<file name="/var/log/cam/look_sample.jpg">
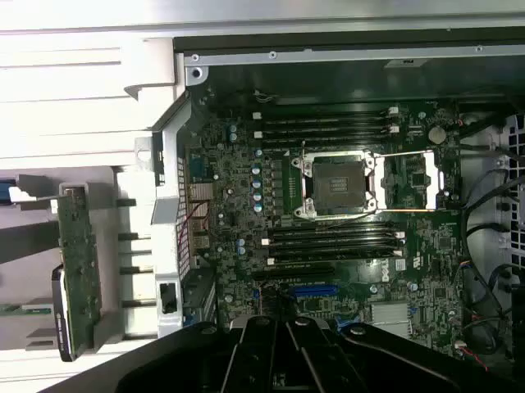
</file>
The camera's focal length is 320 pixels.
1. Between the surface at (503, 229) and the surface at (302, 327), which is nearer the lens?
surface at (302, 327)
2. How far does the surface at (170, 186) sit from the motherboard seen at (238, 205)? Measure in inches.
5.6
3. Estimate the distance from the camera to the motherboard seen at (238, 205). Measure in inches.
14.1
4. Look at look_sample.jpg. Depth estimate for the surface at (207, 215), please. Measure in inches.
13.2
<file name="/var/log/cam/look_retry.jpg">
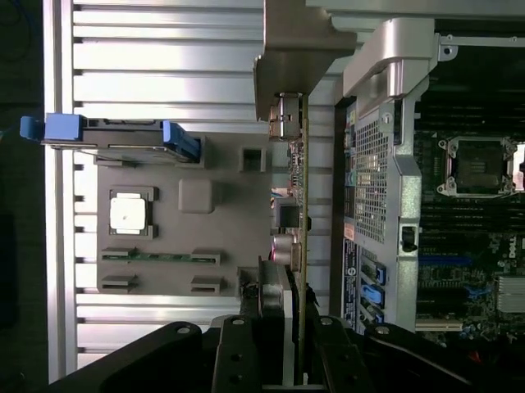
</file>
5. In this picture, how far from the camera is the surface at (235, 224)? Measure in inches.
16.1
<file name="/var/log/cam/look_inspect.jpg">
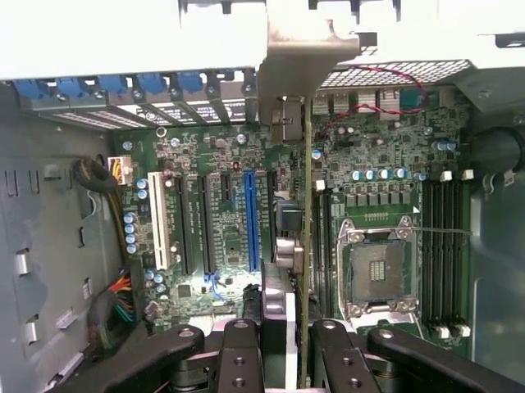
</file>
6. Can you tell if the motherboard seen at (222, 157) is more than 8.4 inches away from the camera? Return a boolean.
True
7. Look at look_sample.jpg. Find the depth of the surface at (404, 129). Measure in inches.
14.2
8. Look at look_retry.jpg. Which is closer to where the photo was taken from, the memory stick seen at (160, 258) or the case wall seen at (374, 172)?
case wall
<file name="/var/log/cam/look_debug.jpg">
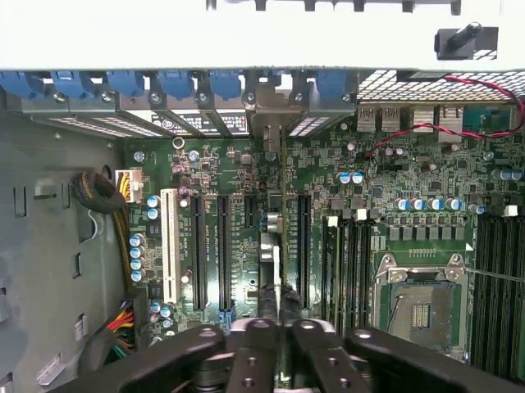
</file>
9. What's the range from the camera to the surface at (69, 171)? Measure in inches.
7.3
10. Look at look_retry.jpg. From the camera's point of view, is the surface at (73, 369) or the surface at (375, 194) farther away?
surface at (73, 369)
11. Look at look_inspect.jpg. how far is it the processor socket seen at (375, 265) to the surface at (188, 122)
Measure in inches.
8.4
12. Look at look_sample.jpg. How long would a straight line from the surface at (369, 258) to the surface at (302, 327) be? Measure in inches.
10.9
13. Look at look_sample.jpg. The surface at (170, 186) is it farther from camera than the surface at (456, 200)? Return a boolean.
False
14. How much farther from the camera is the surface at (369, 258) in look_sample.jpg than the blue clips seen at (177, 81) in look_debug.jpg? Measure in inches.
9.3
